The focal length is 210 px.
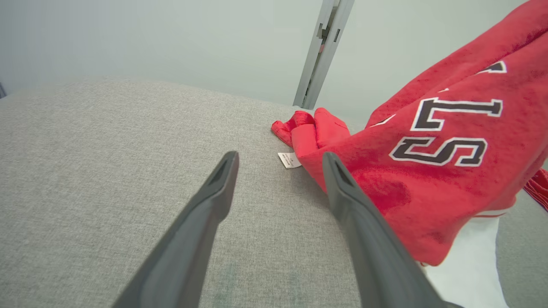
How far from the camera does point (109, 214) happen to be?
164mm

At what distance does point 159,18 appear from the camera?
1.809ft

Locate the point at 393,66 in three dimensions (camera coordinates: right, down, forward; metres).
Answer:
(0.382, -0.262, 0.662)

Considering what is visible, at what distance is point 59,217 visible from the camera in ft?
0.503

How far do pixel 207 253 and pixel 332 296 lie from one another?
135 millimetres

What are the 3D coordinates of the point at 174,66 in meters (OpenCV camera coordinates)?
(-0.304, -0.245, 0.628)

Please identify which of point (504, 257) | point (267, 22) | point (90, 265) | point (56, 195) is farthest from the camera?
point (267, 22)

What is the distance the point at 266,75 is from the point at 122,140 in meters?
0.502

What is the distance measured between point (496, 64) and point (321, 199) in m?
0.184

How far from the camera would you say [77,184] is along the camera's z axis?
0.583 ft

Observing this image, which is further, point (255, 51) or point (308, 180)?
point (255, 51)

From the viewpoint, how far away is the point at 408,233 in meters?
0.160

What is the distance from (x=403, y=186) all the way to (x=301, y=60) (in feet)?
1.817

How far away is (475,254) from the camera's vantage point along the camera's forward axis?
0.694ft

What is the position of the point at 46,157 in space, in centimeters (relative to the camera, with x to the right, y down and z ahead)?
(-22.3, 1.0, 19.2)

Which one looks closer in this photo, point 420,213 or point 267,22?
point 420,213

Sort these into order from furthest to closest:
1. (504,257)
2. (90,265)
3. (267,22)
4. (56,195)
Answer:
(267,22)
(504,257)
(56,195)
(90,265)

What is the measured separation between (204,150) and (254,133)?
7.6cm

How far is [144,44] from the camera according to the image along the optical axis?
23.11 inches

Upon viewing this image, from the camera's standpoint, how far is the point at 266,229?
0.184 m

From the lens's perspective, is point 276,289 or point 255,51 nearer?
point 276,289

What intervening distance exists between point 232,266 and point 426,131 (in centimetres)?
18.2

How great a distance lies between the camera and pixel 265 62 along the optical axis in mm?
633
